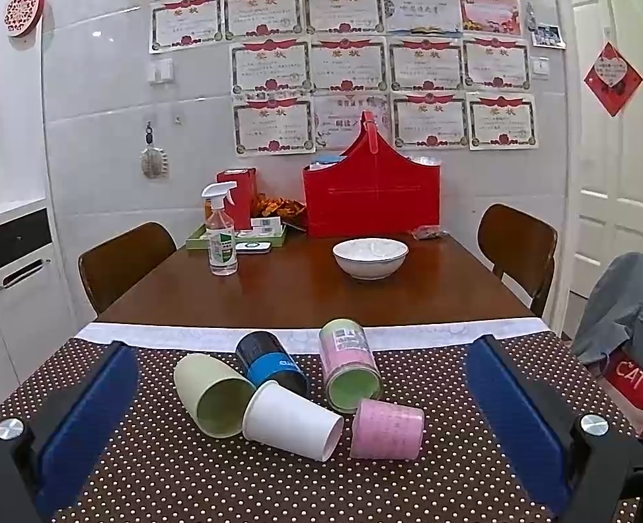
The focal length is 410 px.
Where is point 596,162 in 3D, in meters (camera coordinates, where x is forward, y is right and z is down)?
(1.998, 1.663, -0.549)

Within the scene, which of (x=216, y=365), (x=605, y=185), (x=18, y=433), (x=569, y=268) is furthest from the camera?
(x=605, y=185)

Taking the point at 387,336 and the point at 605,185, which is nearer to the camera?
the point at 387,336

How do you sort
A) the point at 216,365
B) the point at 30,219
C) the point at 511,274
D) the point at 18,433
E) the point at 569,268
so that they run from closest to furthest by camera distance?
the point at 18,433 < the point at 216,365 < the point at 511,274 < the point at 30,219 < the point at 569,268

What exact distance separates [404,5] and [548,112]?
675 mm

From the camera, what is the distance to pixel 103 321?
72.2 centimetres

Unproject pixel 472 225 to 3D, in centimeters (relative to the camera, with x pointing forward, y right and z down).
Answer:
(145.6, 56.5, -12.6)

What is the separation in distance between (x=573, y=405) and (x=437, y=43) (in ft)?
4.139

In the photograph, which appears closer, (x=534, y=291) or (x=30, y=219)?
(x=534, y=291)

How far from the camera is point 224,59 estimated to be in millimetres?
1286

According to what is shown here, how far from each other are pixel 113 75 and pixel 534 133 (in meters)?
1.624

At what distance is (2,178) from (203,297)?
1376 millimetres

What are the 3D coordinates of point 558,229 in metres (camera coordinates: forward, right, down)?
(1.459, 0.963, -0.113)

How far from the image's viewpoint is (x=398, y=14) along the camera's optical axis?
4.017 feet

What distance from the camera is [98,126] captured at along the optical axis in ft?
4.471

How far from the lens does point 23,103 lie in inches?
51.21

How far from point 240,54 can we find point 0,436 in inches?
57.23

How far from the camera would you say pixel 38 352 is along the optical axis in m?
1.332

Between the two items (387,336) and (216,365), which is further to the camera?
(387,336)

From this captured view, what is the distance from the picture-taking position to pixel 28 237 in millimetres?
1319

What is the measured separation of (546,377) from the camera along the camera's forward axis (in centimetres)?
49.7

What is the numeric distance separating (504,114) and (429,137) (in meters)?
0.313

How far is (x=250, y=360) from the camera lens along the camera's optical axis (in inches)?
19.87
